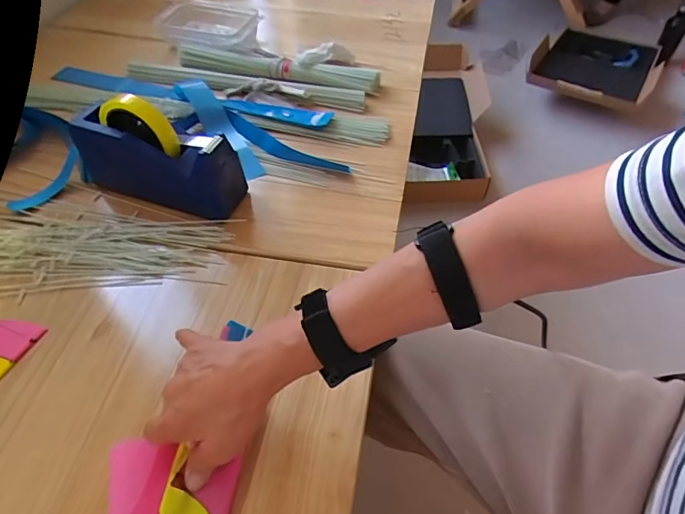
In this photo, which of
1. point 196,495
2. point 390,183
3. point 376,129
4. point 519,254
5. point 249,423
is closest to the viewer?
point 519,254

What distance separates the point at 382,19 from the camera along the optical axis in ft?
3.026

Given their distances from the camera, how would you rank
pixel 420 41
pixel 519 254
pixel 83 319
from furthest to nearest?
pixel 420 41 → pixel 83 319 → pixel 519 254

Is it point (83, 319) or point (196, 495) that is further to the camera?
point (83, 319)

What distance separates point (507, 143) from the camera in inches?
56.83

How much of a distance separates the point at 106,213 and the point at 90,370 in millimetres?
222

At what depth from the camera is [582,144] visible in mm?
1466

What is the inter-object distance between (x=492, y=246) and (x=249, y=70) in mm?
619

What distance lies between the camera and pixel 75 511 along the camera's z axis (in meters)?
0.380

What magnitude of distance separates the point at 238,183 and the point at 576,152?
50.27 inches

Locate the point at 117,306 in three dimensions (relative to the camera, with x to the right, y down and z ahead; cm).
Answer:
(-24.6, 5.4, 49.8)

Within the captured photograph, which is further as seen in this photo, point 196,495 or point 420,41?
point 420,41

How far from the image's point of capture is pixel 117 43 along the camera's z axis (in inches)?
34.91

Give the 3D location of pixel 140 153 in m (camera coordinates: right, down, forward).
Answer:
(-0.240, -0.123, 0.540)

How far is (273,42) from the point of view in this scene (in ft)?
3.072

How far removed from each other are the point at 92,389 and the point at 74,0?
0.854m

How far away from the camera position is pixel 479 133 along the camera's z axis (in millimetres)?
1400

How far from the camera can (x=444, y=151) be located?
136.7cm

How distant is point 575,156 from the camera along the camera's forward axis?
4.849 ft

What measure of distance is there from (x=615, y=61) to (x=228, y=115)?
148.4 centimetres

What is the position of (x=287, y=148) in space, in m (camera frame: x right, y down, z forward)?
(-0.076, -0.150, 0.629)

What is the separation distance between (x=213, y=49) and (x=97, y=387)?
2.007 ft

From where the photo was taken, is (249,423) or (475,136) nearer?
(249,423)
